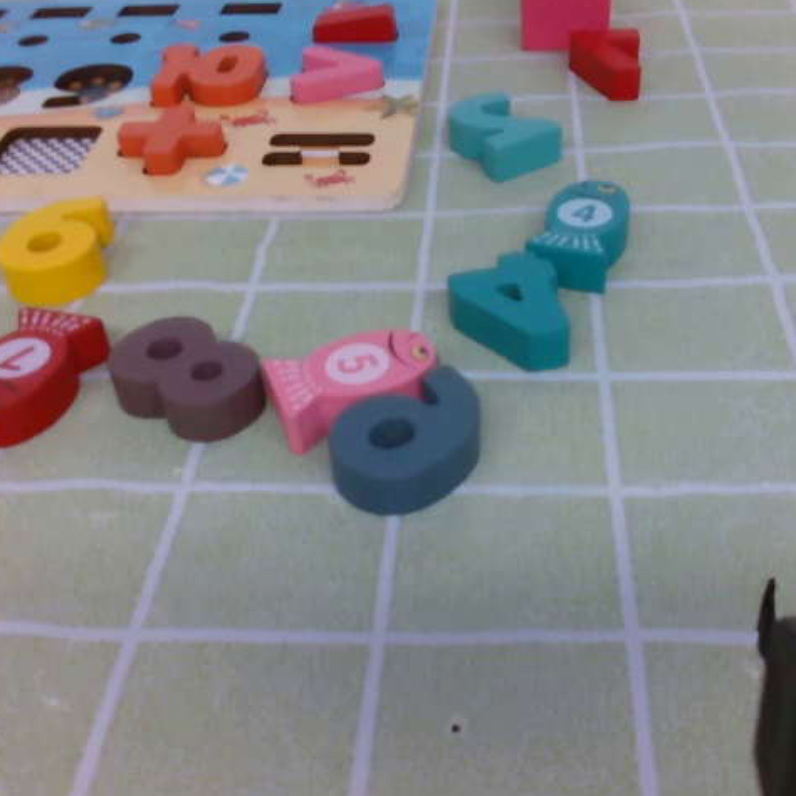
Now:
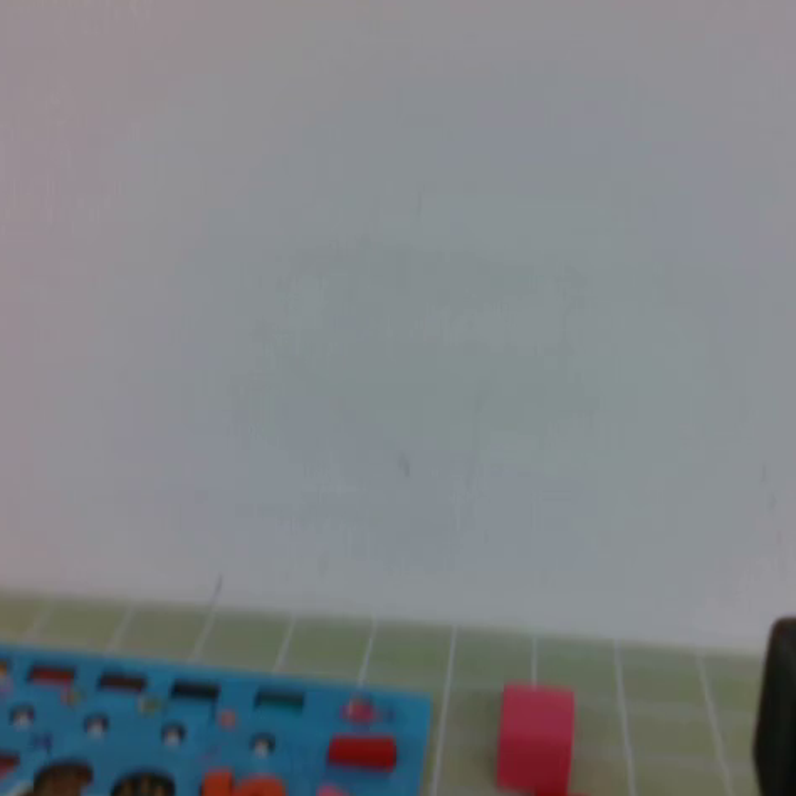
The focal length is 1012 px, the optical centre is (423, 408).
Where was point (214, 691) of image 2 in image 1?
[171, 9]
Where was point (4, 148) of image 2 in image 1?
out of view
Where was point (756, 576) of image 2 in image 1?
out of view
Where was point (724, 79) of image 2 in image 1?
out of view
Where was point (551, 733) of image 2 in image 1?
out of view
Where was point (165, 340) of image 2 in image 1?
out of view
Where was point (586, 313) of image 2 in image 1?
out of view
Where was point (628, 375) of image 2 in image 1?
out of view
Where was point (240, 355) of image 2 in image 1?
out of view
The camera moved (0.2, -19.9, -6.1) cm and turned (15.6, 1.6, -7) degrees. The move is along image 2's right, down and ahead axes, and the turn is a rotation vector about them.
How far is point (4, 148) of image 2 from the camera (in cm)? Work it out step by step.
Same point in image 1: out of view, so can't triangulate
Estimated depth ~ 51.3 cm
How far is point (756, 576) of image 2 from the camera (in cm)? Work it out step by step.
Same point in image 1: out of view, so can't triangulate
Estimated depth ~ 56.8 cm
